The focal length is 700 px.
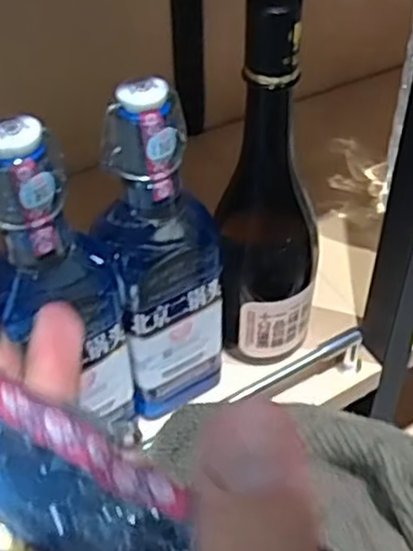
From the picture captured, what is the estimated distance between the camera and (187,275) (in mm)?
420

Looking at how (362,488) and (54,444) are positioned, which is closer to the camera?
(54,444)

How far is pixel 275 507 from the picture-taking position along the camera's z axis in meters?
0.120

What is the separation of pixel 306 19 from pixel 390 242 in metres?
0.300

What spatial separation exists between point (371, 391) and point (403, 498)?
0.369 meters

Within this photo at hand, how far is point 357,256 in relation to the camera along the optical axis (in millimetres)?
608

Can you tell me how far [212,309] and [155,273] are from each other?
60 mm

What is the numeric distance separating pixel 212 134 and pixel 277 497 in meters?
0.636

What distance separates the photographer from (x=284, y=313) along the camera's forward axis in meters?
0.485

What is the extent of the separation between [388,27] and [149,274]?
0.522 m

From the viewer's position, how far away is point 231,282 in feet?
1.624

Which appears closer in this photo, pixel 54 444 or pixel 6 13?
pixel 54 444

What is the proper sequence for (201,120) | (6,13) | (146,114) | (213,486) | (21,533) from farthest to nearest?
(201,120) > (6,13) > (146,114) > (21,533) > (213,486)

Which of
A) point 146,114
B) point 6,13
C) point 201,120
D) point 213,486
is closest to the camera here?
point 213,486

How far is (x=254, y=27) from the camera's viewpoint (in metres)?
0.355

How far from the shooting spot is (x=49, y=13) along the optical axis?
2.139 ft

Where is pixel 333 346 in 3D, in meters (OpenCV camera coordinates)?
(0.089, 0.049, 0.496)

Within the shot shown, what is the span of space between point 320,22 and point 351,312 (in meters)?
0.360

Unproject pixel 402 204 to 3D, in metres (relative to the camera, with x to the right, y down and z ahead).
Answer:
(0.164, -0.059, 0.577)

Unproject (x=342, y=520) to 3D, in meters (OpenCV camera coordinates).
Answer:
(0.033, 0.058, 0.176)

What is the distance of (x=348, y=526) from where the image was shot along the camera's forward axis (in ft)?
0.575

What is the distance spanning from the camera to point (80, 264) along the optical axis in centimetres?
40.0

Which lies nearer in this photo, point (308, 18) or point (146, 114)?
point (146, 114)
